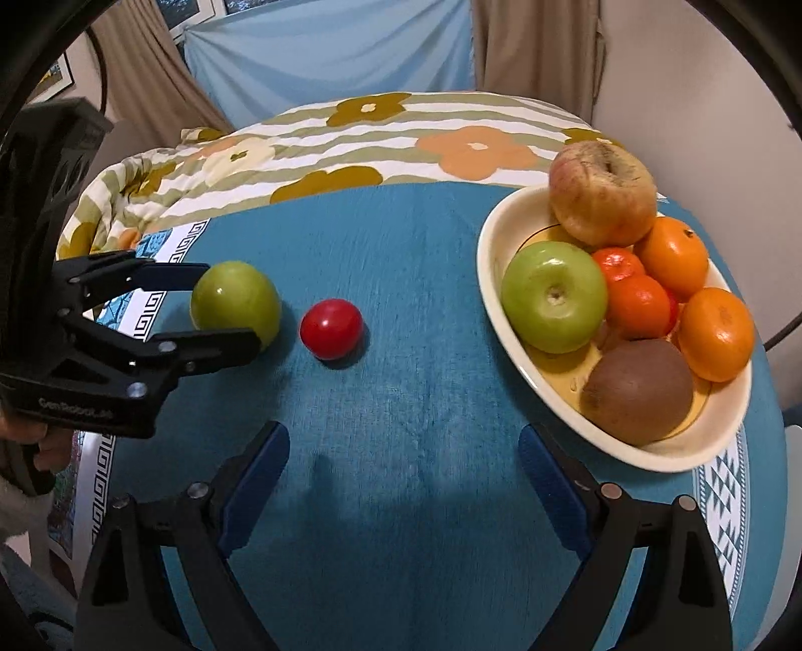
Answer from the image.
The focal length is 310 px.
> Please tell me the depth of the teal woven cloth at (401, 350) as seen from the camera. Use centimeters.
16.2 cm.
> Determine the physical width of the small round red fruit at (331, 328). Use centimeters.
3.2 cm.
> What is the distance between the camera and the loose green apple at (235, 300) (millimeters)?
137 mm.
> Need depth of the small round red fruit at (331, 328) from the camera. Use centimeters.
14.7 cm.
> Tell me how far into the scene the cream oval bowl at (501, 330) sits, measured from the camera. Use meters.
0.123 m.
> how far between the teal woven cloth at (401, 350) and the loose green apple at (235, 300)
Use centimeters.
9.0 cm.
